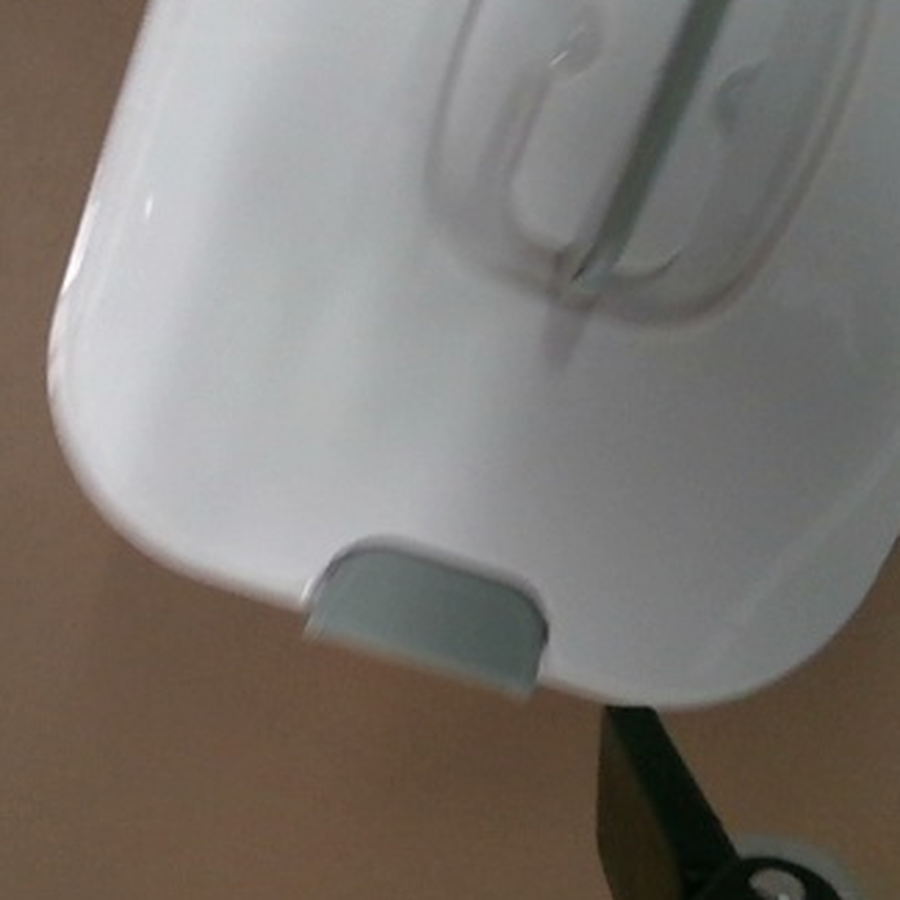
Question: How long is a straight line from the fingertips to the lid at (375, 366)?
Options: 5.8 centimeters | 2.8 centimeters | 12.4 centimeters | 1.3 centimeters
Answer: 12.4 centimeters

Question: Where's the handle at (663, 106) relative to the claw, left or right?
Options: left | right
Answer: right

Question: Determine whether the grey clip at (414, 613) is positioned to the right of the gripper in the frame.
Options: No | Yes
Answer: Yes

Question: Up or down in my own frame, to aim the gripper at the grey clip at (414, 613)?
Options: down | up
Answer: down

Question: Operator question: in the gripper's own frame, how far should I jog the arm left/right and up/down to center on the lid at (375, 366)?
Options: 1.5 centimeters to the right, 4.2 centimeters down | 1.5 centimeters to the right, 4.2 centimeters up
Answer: 1.5 centimeters to the right, 4.2 centimeters up

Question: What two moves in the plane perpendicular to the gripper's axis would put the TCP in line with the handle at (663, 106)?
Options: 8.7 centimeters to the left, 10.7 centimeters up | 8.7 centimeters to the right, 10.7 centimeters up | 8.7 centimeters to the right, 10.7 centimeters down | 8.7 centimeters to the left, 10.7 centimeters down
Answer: 8.7 centimeters to the right, 10.7 centimeters up

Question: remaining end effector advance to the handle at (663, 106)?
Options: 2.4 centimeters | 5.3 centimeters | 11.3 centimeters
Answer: 11.3 centimeters

